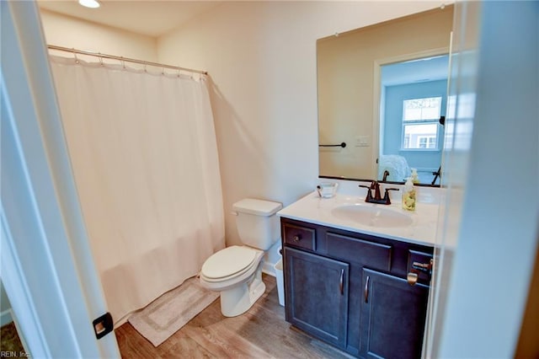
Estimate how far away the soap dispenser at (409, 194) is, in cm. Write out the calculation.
Opposite edges: (409, 177), (409, 211)
Actual size: about 19.7 cm
Size in pixels = 211 - 177 = 34 px
Focal length: about 240 px
Distance from the camera = focal length * actual size / size in pixels = 240 * 19.7 / 34 = 139.1 cm
